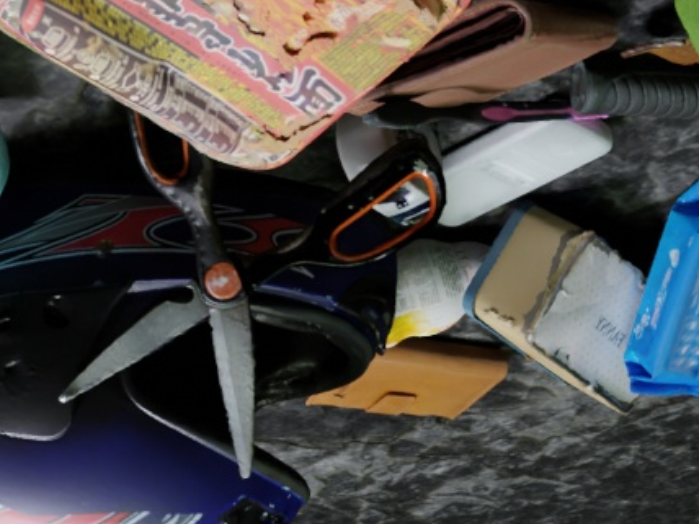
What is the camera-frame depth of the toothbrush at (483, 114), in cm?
79.4
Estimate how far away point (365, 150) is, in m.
0.810
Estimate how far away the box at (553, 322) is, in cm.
97.8
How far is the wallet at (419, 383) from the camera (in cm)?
116.2
